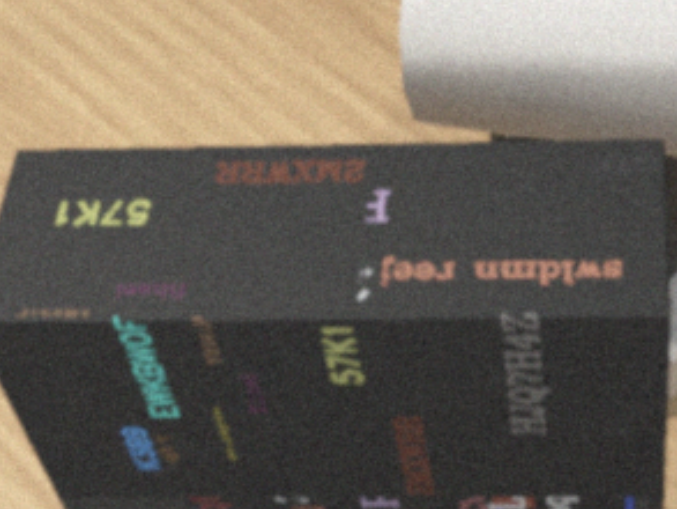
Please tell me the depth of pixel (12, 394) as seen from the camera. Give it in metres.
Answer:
0.453
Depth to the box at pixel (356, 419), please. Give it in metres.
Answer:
0.447
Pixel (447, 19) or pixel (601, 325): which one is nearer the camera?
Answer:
pixel (601, 325)
